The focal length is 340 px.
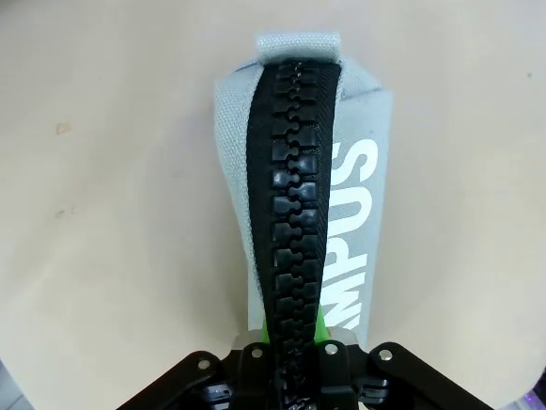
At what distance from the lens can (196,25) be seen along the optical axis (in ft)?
0.584

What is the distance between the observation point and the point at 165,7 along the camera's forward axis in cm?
17.3

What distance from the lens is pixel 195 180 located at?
0.205 m

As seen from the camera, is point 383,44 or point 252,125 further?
point 383,44

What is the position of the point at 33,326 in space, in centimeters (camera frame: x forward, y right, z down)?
(23.3, -20.9, 10.6)

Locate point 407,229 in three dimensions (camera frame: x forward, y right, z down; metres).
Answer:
(0.218, 0.091, 0.017)

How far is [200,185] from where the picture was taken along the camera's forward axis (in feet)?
0.675

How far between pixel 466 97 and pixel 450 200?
0.071 m

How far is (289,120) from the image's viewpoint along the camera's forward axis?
0.325 ft

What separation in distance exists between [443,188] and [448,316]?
0.357ft

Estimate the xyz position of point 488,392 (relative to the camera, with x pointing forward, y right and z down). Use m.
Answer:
(0.275, 0.233, 0.200)

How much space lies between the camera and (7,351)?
24.1 centimetres

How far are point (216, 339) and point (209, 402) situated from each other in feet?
0.493

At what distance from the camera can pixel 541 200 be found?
21.5 cm

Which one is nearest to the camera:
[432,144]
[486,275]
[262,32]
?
[262,32]

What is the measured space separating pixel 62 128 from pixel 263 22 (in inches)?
5.69

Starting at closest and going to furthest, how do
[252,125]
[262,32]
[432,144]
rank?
[252,125] → [262,32] → [432,144]

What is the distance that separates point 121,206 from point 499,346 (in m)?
0.346

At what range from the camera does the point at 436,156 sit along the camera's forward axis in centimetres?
20.4

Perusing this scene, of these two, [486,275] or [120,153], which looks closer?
[120,153]

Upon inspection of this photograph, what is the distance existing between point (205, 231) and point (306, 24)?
142 millimetres

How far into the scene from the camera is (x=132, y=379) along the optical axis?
24.9cm

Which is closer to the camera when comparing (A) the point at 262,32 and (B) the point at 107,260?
(A) the point at 262,32
